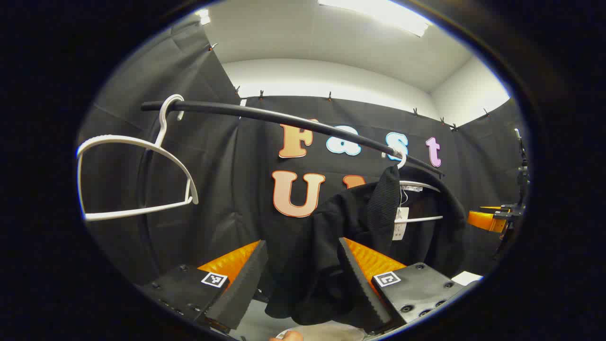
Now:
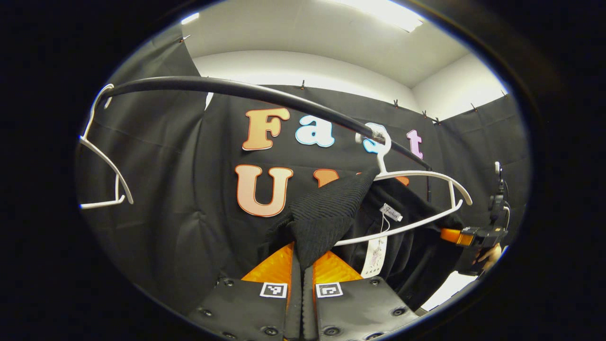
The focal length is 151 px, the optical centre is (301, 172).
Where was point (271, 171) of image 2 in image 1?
[306, 177]
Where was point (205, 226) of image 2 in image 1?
[240, 225]
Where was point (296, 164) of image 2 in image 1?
[327, 171]
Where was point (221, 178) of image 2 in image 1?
[257, 183]
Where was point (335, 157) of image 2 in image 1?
[361, 165]
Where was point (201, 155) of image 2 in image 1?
[239, 161]
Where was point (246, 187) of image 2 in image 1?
[282, 190]
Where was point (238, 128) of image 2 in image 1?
[274, 137]
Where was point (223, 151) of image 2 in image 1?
[259, 158]
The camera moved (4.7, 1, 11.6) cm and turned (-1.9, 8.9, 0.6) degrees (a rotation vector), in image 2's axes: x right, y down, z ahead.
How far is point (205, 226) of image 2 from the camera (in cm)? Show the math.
Match in image 1: (240, 225)
Lens distortion: too large to triangulate
Depth ≈ 76.4 cm
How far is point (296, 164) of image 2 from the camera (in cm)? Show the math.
Match in image 1: (327, 171)
Lens distortion: small
With the camera's turn undone = (327, 171) rotated by (1.9, -8.9, -0.6) degrees = (303, 166)
Disparity in x = 303 - 296 = 7 px, too small to triangulate
Depth ≈ 87.9 cm
